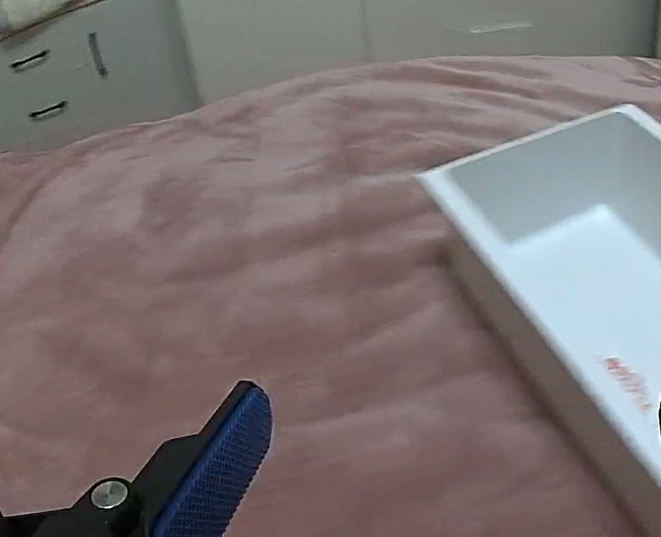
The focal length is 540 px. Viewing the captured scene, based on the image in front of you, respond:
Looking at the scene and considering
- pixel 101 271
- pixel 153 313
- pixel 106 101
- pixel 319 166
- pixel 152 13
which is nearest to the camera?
pixel 153 313

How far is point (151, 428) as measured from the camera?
0.348 metres

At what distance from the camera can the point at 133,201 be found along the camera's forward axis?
53.3 centimetres

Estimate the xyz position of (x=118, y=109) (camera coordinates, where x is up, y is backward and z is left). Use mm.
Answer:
(449, -1456, 652)

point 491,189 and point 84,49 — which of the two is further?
point 84,49

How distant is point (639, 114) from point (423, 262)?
0.203 meters

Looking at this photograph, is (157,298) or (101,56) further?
(101,56)

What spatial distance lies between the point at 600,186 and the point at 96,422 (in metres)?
0.438

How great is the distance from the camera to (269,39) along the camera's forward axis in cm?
108.0

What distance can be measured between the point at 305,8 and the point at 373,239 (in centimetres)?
81.1

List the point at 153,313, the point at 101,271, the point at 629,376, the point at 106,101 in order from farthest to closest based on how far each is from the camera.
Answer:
the point at 106,101, the point at 101,271, the point at 153,313, the point at 629,376

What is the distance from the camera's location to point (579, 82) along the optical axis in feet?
1.763

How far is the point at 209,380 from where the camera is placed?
1.216ft

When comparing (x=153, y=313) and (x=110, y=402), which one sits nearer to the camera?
(x=110, y=402)

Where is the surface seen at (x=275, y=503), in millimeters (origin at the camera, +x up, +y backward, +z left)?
(-141, -303, 39)

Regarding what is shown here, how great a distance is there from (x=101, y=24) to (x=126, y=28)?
0.255 ft

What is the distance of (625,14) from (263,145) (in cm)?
121.6

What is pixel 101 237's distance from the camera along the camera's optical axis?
0.497 meters

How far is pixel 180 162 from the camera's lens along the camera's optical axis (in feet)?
1.865

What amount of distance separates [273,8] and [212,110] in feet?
1.691

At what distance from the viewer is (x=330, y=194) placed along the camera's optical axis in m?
0.470

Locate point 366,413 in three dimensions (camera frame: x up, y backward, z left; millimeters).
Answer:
(-93, -334, -21)

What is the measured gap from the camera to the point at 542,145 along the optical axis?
1.142 feet
